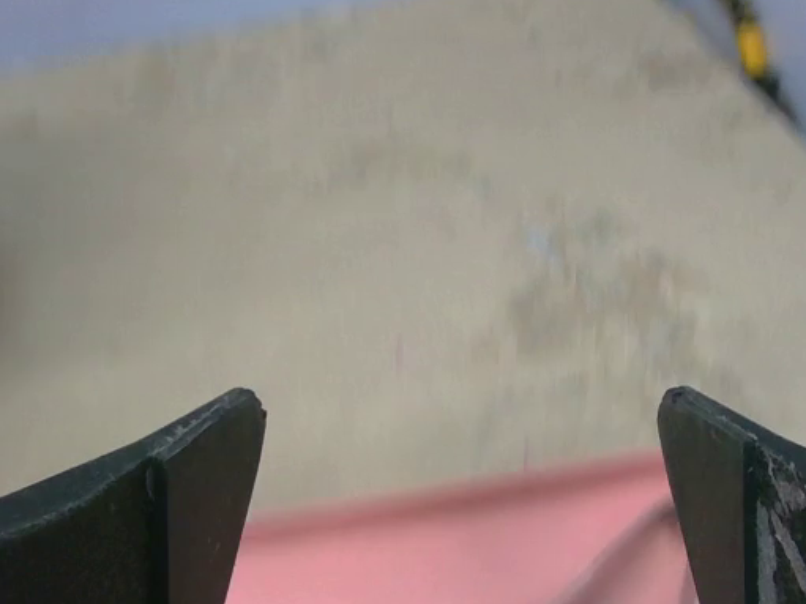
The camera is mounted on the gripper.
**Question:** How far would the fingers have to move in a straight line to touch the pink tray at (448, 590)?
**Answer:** The fingertips are 9.2 centimetres from the pink tray at (448, 590).

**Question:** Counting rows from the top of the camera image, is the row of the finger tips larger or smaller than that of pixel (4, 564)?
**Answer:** The row number is smaller for the finger tips.

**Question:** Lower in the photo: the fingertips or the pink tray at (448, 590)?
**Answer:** The pink tray at (448, 590) is lower in the photo.

